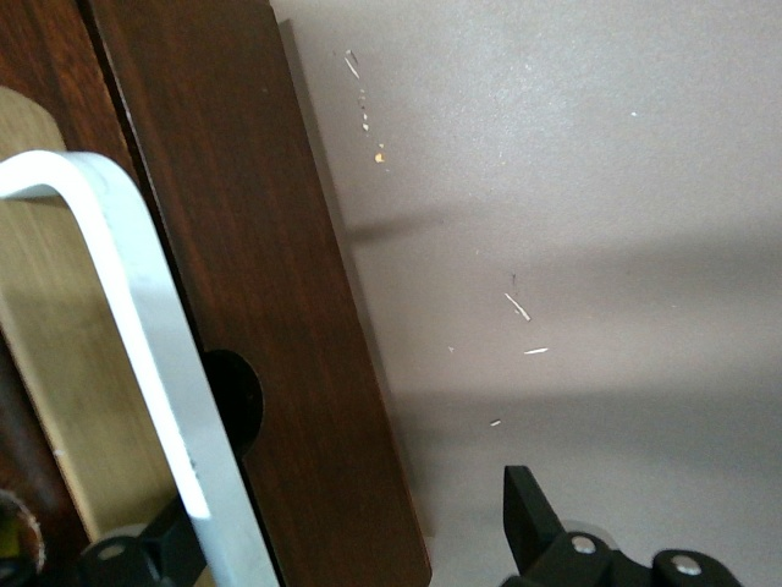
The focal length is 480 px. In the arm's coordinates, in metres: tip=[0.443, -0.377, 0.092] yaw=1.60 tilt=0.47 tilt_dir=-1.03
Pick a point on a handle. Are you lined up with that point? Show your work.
Handle: at (147, 343)
Going straight down, the gripper lands at: (452, 360)
Error right in the picture: about -0.025 m
Error up in the picture: about 0.069 m
Picture right, in the arm's axes = (cos(yaw), sin(yaw)) = (cos(1.60), sin(1.60)) = (-0.029, 1.000)
Picture up, in the arm's axes = (-sin(yaw), cos(yaw)) = (-1.000, -0.029)
Move = error right * picture right + error up * picture up = -0.025 * (-0.029, 1.000) + 0.069 * (-1.000, -0.029) = (-0.068, -0.027) m
Target = tip + move = (0.443, -0.377) + (-0.068, -0.027) = (0.375, -0.404) m
Distance to move = sqrt((-0.068)^2 + (-0.027)^2) = 0.073 m
Lined up (within 0.02 m)? 0.073 >= 0.02, so no
